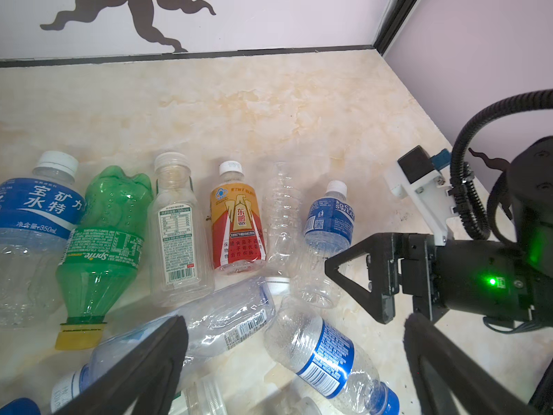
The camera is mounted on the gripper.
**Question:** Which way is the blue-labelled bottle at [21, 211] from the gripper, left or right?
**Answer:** left

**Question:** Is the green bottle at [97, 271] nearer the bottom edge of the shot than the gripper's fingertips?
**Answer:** no

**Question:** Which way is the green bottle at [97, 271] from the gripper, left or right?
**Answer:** left

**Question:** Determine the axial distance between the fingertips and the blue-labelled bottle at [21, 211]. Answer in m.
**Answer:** 0.117

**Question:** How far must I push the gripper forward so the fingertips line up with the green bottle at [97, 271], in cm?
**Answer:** 9.8

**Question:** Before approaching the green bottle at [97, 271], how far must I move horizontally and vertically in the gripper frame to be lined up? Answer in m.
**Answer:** left 0.174 / down 0.061

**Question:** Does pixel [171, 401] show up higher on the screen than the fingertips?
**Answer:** no

